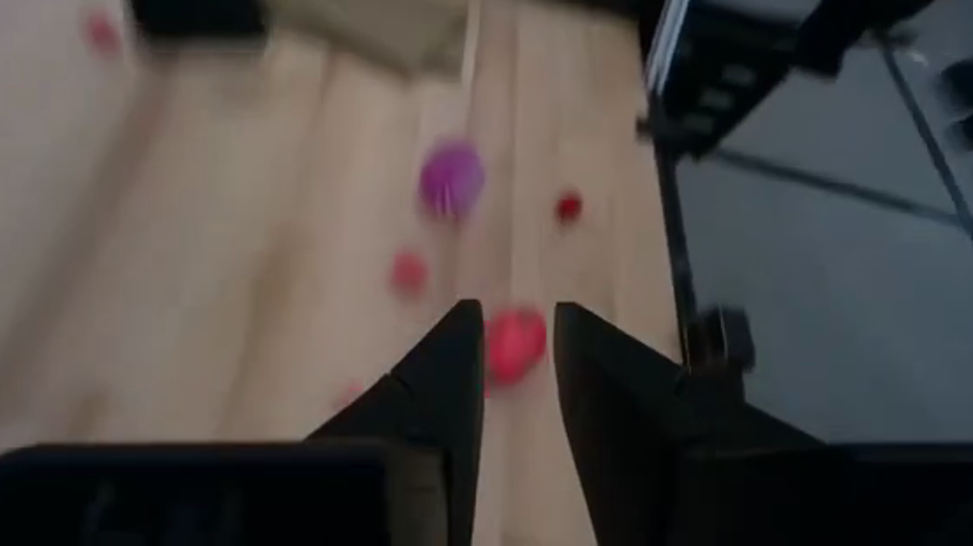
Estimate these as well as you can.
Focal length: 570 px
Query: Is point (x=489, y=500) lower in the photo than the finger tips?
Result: yes
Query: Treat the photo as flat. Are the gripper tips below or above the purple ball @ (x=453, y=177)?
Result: below
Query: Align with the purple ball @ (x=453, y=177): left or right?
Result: left
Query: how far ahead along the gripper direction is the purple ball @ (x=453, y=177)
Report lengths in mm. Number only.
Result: 343
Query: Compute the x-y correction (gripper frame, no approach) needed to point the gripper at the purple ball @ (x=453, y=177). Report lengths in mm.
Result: left 21 and down 56
